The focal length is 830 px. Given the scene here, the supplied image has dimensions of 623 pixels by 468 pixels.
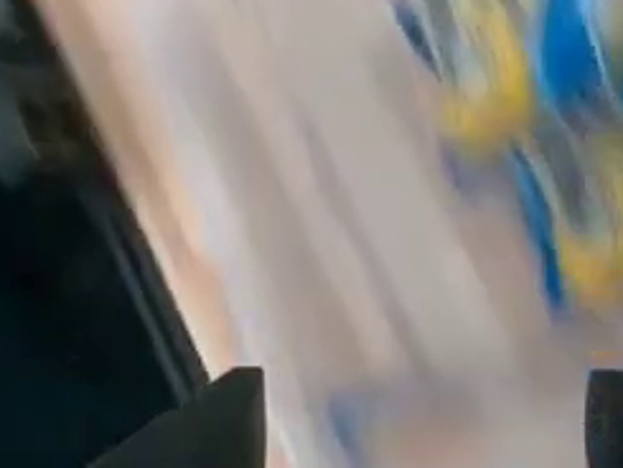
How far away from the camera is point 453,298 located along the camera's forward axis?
0.33 meters

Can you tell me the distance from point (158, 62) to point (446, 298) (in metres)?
0.19

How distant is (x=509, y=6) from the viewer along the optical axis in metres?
0.31

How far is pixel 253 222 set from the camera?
0.38m

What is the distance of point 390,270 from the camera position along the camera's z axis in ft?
1.13

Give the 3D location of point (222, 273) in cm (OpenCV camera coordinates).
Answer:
(-4.1, 1.9, 38.5)

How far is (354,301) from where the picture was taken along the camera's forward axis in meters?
0.35

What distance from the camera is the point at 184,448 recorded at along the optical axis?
77 millimetres

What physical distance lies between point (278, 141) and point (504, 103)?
0.11 m

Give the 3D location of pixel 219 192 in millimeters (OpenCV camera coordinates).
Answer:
(-42, -20, 386)

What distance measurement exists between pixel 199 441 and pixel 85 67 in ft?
1.25

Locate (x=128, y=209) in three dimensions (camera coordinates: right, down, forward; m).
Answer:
(-0.092, -0.012, 0.416)

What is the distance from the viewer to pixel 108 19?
16.61 inches

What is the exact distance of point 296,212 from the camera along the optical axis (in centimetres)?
36.6

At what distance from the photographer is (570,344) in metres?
0.30
